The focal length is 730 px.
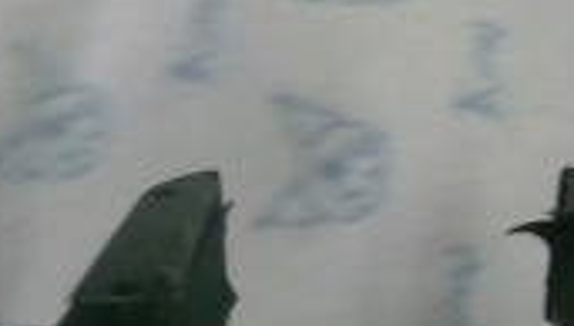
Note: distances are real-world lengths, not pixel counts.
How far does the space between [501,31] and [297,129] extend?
5.9 centimetres

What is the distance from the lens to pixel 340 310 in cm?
15.1

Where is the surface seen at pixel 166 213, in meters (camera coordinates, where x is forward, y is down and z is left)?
(0.098, 0.007, 0.016)

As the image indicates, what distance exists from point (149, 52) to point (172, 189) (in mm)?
91

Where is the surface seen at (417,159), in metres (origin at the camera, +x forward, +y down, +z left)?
(0.166, -0.001, -0.030)

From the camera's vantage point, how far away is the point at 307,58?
7.23 inches

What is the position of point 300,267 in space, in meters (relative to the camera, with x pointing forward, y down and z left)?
(0.157, 0.023, -0.003)

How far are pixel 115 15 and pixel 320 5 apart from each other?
53 millimetres

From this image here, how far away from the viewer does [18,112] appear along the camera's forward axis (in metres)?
0.181

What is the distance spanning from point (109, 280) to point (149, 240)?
10mm

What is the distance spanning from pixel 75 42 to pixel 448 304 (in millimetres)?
113

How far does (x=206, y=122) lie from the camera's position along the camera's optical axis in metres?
0.177

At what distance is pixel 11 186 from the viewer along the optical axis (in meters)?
0.172

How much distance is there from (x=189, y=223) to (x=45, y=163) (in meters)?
0.093

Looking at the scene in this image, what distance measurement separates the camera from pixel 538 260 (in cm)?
15.1

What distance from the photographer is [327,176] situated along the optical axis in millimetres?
167

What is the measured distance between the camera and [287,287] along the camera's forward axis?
0.155m

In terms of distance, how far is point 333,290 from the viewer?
0.502ft
